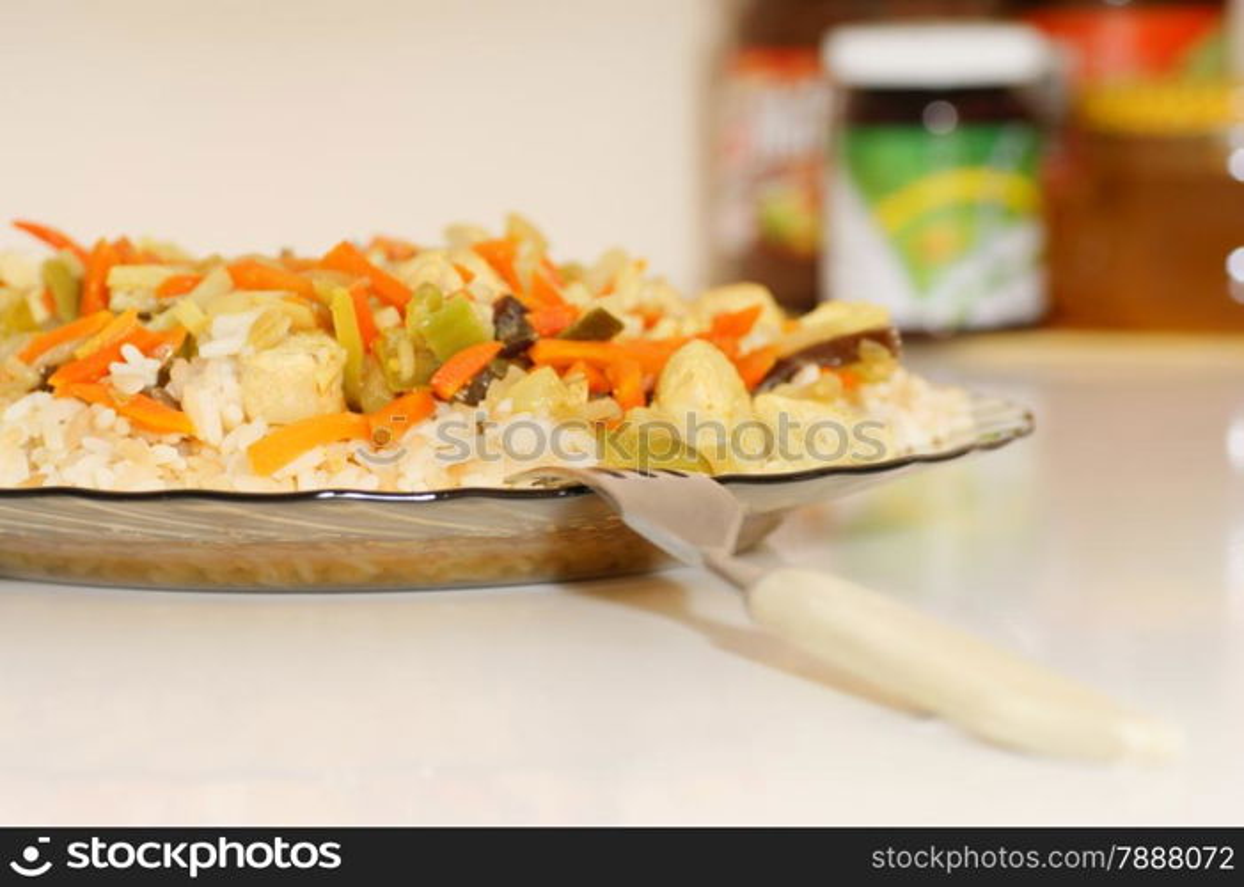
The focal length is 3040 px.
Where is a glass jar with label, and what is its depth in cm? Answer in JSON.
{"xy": [937, 172], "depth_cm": 114.4}
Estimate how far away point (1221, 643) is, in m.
0.66
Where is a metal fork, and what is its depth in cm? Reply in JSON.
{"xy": [879, 627], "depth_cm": 57.0}
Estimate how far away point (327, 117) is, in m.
1.23
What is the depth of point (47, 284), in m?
0.74
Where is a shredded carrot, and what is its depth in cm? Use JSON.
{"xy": [606, 352], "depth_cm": 70.2}
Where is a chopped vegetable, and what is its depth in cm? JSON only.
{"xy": [132, 408], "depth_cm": 67.0}
